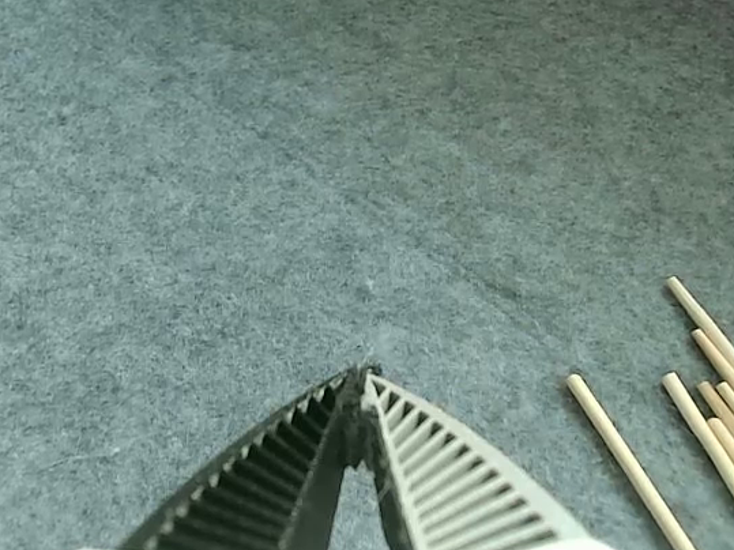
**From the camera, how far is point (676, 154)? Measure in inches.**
11 in

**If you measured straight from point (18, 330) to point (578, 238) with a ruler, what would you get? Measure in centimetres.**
23 cm

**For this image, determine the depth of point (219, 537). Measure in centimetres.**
8 cm

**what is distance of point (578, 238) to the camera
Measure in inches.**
10 in

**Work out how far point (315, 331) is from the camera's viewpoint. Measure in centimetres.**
24 cm

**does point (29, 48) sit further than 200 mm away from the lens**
yes

